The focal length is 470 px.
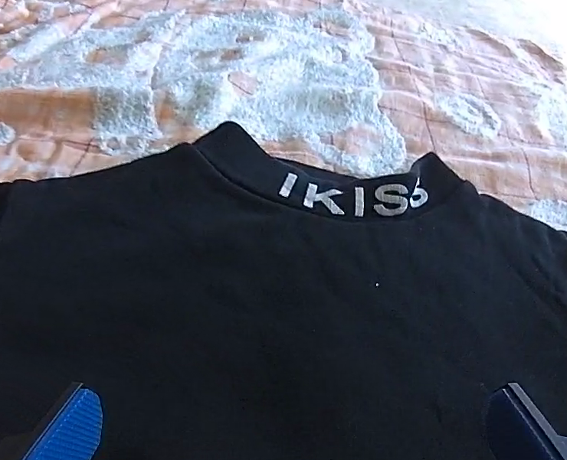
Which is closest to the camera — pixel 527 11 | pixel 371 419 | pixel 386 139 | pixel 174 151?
pixel 371 419

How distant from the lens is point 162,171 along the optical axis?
244mm

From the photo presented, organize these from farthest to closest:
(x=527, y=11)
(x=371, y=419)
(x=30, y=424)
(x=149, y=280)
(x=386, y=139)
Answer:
(x=527, y=11) → (x=386, y=139) → (x=149, y=280) → (x=371, y=419) → (x=30, y=424)

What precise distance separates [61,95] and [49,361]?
0.620 feet

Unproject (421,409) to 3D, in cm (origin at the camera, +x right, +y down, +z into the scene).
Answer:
(6.0, 7.7, 18.8)

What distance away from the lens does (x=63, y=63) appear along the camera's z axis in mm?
330

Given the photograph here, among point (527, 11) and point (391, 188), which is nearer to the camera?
point (391, 188)

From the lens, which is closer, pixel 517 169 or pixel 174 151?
pixel 174 151

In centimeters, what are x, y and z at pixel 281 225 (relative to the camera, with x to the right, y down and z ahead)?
(-0.1, -0.2, 23.9)

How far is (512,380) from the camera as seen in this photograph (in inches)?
8.04

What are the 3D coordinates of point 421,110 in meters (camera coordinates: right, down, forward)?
(0.110, -0.098, 0.363)

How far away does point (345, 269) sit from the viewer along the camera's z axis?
230mm

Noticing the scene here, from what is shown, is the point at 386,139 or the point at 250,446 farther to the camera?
the point at 386,139

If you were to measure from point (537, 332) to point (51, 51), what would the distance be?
1.330 ft

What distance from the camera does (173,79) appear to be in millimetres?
326

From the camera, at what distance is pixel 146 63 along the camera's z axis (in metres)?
0.339

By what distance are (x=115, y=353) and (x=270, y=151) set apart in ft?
0.536

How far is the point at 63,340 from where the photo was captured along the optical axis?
0.179 m

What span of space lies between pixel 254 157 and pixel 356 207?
6.3cm

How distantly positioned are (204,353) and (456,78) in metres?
0.366

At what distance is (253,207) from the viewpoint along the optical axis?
0.243 meters

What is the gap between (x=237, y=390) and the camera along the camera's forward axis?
7.19 inches

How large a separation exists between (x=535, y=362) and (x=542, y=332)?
0.068 feet
